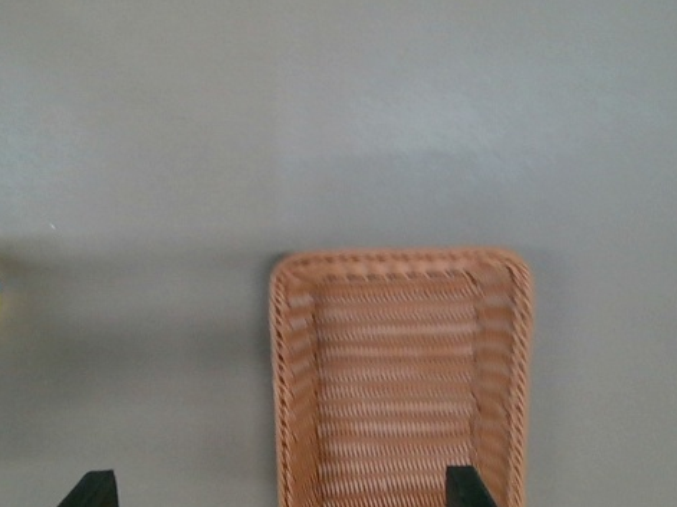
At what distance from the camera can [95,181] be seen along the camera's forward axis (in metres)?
0.577

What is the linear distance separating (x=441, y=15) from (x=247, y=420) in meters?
0.463

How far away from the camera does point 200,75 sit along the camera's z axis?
56.0 cm

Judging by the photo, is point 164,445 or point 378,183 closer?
point 378,183

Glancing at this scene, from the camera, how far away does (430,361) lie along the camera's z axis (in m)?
0.589

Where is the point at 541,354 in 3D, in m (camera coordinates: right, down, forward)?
(0.213, 0.106, 0.587)

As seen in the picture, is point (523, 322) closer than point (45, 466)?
Yes

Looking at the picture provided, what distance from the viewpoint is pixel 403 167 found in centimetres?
56.7

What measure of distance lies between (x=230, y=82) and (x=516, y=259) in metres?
0.327

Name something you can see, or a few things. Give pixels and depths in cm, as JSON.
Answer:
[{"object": "basket", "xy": [400, 404], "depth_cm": 59.5}]

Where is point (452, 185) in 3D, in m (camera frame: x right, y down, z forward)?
(0.114, -0.068, 0.568)

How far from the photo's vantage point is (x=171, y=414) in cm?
60.5

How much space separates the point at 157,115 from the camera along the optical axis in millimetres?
566

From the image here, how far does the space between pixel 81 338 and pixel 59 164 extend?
0.619ft

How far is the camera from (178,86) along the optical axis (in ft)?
1.843

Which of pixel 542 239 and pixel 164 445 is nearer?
pixel 542 239

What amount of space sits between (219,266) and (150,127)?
15.9 cm

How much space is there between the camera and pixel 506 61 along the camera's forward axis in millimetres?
551
